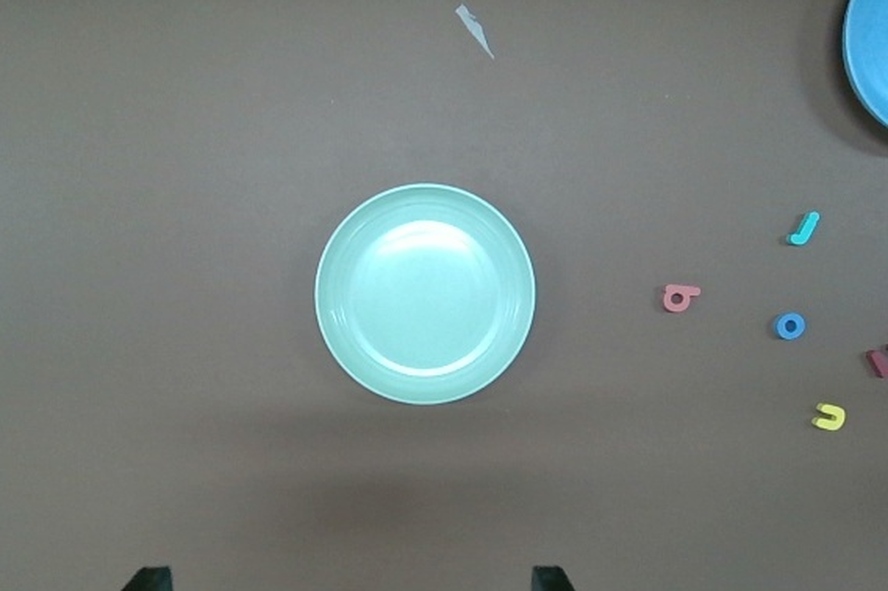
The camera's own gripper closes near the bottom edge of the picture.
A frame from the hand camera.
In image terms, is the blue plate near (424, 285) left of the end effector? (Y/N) N
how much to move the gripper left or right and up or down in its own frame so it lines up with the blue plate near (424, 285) Move 3.9 centimeters right and 8.8 centimeters up.
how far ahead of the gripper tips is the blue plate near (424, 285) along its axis Around 40.9 centimeters to go.
